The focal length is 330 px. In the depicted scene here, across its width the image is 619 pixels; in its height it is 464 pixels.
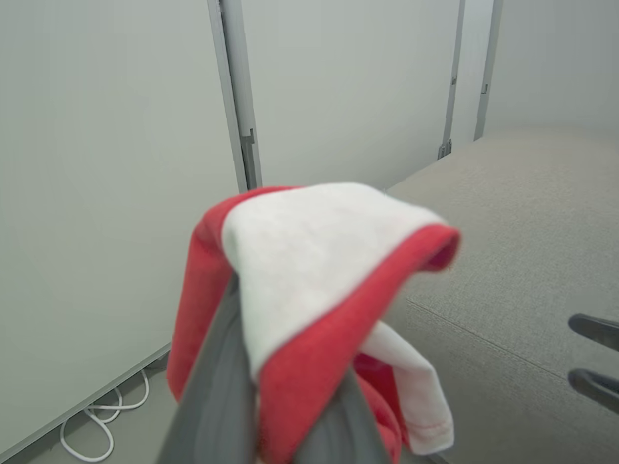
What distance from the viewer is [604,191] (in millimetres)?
624

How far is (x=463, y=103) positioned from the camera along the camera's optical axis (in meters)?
1.450

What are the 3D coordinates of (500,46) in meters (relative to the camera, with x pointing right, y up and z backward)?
(0.731, 0.711, -1.258)

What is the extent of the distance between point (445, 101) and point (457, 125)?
14.8cm

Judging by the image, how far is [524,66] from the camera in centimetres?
122.5

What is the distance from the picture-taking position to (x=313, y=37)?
0.782 meters

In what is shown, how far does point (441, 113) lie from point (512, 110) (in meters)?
0.262

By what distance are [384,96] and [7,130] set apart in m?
1.002

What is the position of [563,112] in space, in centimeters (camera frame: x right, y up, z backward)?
(89.5, 42.5, -118.5)

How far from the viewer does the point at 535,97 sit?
48.75 inches

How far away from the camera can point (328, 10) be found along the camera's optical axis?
0.788 m

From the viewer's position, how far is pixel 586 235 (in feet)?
1.660

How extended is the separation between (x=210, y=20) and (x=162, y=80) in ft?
0.504

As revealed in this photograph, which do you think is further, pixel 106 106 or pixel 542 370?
pixel 106 106

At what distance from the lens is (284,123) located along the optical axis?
2.633ft

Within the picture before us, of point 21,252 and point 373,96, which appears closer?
point 21,252

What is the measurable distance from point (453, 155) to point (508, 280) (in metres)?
0.555

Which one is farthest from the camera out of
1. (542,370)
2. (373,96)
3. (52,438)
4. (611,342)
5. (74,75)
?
(373,96)

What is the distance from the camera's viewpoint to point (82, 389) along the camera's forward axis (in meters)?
0.611

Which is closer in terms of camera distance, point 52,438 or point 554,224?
point 554,224

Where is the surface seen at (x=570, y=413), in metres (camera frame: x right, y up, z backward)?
(0.260, -0.181, -0.342)

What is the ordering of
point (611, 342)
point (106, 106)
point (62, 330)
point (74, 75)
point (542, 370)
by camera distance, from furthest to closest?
point (62, 330) → point (106, 106) → point (74, 75) → point (542, 370) → point (611, 342)

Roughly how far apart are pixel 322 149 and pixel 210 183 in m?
0.376
